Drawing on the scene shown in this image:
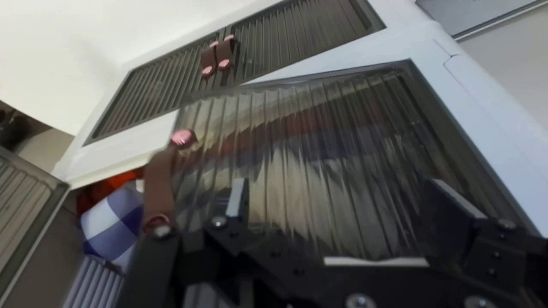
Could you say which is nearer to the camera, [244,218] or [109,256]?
[244,218]

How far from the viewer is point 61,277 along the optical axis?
0.36 m

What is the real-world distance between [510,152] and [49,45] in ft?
2.39

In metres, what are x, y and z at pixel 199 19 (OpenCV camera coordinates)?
(-0.135, -0.245, 0.568)

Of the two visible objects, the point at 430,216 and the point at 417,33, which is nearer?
the point at 430,216

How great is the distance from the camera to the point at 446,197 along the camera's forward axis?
0.14 meters

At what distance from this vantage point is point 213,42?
49.1 cm

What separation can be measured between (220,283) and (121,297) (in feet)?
0.13

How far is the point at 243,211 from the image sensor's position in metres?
0.13

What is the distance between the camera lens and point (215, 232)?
0.366ft

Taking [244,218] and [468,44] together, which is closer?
[244,218]

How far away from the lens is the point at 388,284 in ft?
0.29

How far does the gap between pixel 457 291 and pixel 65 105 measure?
811 mm

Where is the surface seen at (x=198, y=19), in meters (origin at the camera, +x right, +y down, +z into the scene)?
(-0.138, -0.246, 0.568)

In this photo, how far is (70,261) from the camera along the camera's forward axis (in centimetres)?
37.7

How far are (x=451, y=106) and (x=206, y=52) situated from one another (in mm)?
351

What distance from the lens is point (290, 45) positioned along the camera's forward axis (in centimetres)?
38.3

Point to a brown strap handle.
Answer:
(158, 188)
